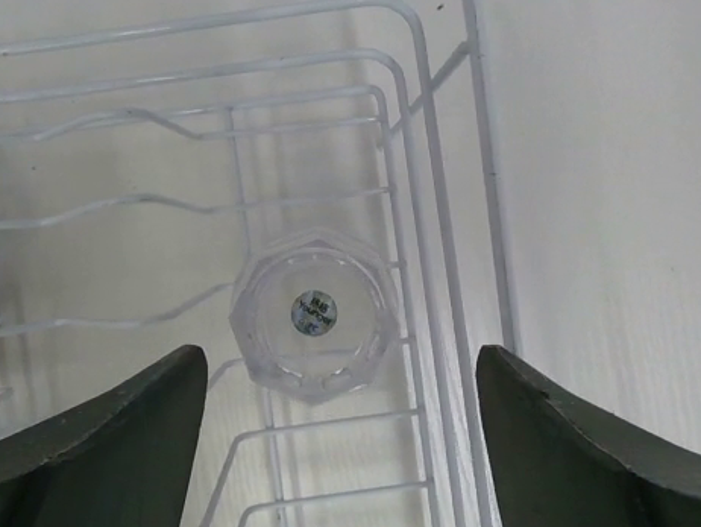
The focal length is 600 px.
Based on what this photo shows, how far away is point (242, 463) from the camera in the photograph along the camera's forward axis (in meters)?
0.256

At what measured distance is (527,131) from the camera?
264 mm

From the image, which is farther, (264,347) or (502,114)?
(502,114)

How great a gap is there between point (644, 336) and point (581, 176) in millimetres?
76

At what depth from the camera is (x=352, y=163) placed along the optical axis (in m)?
0.262

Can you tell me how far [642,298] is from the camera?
263mm

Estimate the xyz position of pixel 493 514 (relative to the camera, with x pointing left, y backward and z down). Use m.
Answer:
(-0.063, -0.258, 0.110)

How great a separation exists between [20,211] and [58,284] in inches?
1.40

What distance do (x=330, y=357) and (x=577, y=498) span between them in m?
0.092

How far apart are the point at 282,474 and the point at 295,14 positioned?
0.656 feet

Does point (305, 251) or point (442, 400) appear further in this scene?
point (442, 400)

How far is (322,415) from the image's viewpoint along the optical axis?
25.7 centimetres

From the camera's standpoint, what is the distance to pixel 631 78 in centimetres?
26.7

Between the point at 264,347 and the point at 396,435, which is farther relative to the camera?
the point at 396,435

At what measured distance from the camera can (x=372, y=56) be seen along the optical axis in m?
0.263

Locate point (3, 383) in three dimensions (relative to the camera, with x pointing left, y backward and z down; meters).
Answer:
(0.150, -0.254, 0.052)

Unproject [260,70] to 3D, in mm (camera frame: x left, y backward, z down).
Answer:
(39, -260, -84)

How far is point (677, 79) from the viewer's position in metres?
0.267

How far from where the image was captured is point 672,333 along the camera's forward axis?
10.37 inches

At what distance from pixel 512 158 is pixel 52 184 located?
20.1 centimetres

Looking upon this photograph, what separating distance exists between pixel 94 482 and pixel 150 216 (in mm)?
189
